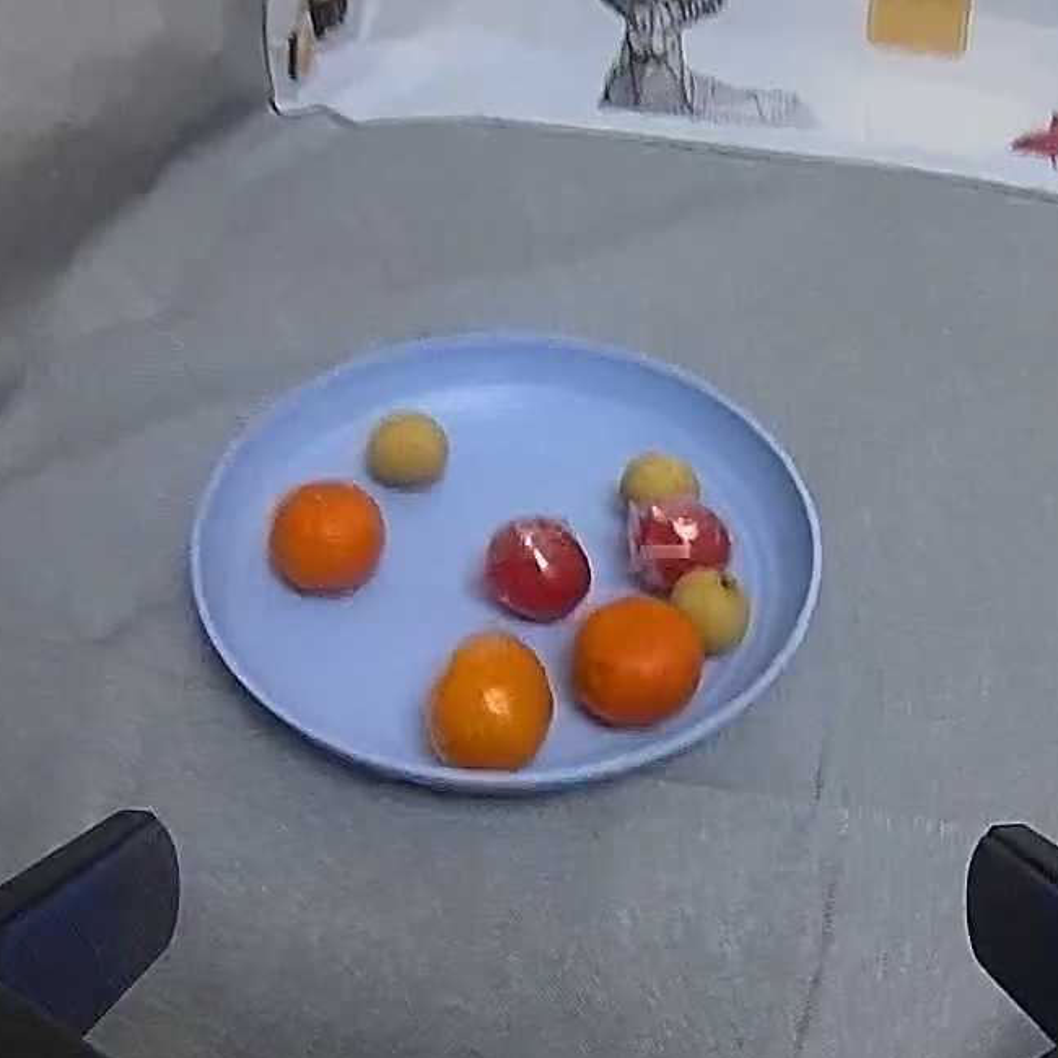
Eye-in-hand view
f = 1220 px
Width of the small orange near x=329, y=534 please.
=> around 3.6 cm
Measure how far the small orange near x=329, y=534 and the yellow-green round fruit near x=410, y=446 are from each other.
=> around 5.3 cm
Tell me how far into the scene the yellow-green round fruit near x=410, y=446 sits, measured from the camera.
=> around 41.4 cm
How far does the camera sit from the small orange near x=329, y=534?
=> around 37.5 cm
